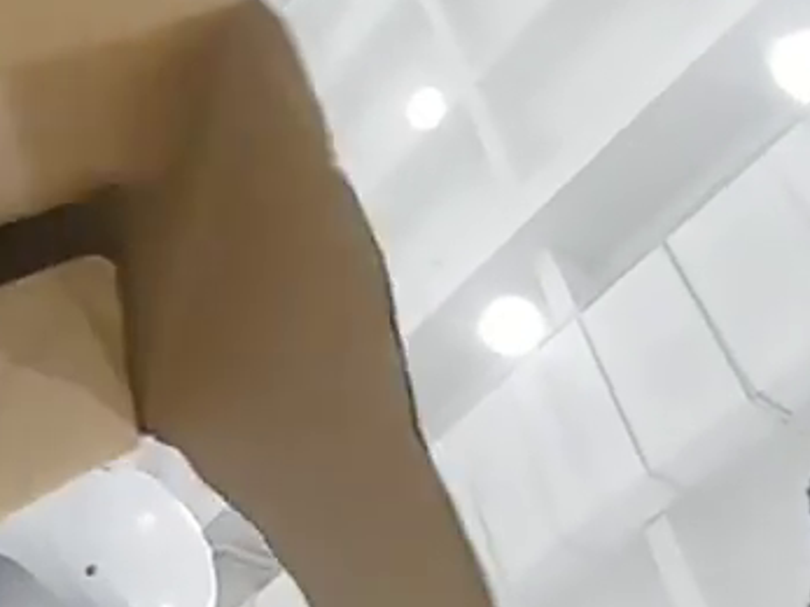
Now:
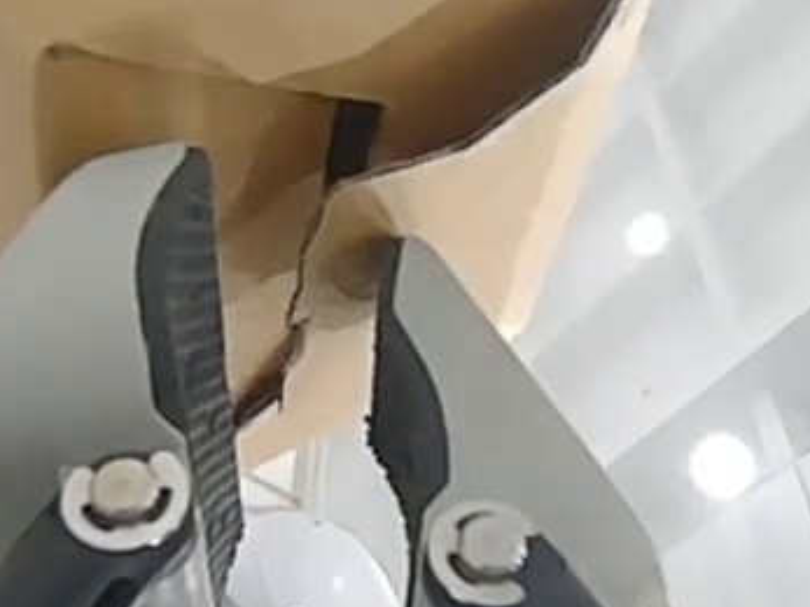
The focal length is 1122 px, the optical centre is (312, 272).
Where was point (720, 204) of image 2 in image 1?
[492, 73]
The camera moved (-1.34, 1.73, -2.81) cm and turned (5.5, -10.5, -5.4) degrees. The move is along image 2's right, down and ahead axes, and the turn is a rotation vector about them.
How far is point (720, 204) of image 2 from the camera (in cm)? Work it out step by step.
Match in image 1: (492, 73)
Lens distortion: small
Without the rotation = (492, 73) rotated by (-5.5, 10.5, 5.4) degrees = (722, 204)
Disparity in x = 722 − 720 = 2 px, too small to triangulate
Depth ≈ 620.1 cm
